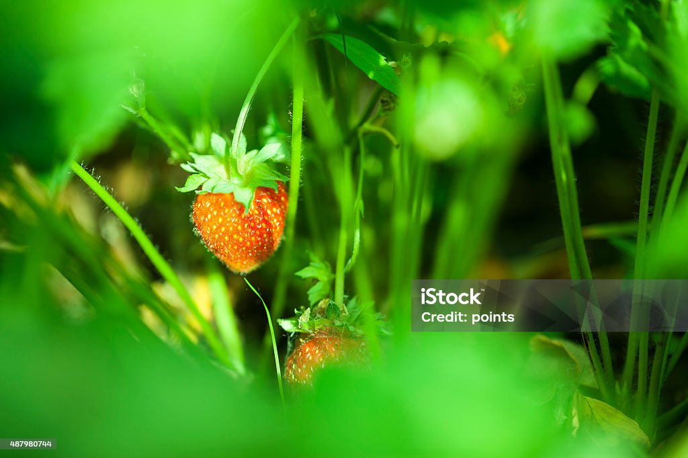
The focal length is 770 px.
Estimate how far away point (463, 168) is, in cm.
29.6
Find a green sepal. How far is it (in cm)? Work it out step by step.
Pixel: (233, 170)
Opposite edges: (183, 169), (285, 176)
Apparent size = sqrt((285 - 183)^2 + (176 - 169)^2) = 102 px
Actual size: about 2.9 cm
Distance = focal length * actual size / apparent size = 770 * 2.9 / 102 = 21.9 cm
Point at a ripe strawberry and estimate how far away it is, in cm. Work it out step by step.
Pixel: (238, 203)
Opposite edges: (222, 137), (252, 270)
Apparent size = sqrt((252 - 222)^2 + (270 - 137)^2) = 136 px
Actual size: about 4.0 cm
Distance = focal length * actual size / apparent size = 770 * 4.0 / 136 = 22.6 cm
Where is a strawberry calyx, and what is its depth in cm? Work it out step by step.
Pixel: (331, 319)
Opposite edges: (277, 320), (381, 317)
Apparent size = sqrt((381 - 277)^2 + (320 - 317)^2) = 104 px
Actual size: about 3.1 cm
Distance = focal length * actual size / apparent size = 770 * 3.1 / 104 = 23.0 cm
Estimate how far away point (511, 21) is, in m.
0.270
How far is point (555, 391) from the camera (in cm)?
22.6
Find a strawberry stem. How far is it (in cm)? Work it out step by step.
Pixel: (291, 180)
Opposite edges: (267, 343), (302, 44)
Apparent size = sqrt((302 - 267)^2 + (343 - 44)^2) = 301 px
Actual size: about 8.8 cm
Distance = focal length * actual size / apparent size = 770 * 8.8 / 301 = 22.5 cm
